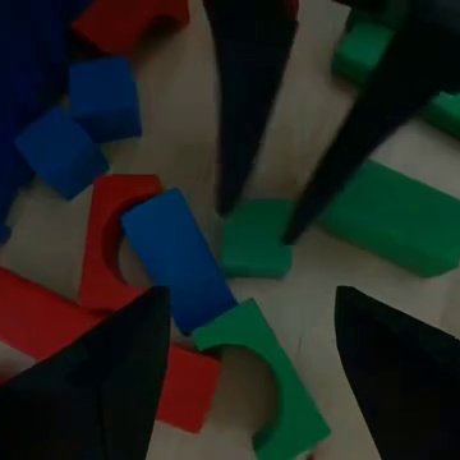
Sideways direction for the red arch @ 106,230 to reach alignment with the gripper, in image terms: right.
direction to move the small green block @ 256,243 to reach the long green block @ 400,219, left or right: right
The gripper is, relative to the blue wedge @ 176,256 in this image, on the right.
To reach the green arch block @ 289,391, the blue wedge @ 176,256 would have to move horizontally in the image, toward the right.
Considering only the image's vertical axis, the way the green arch block @ 289,391 lies from the long green block @ 400,219 is down.
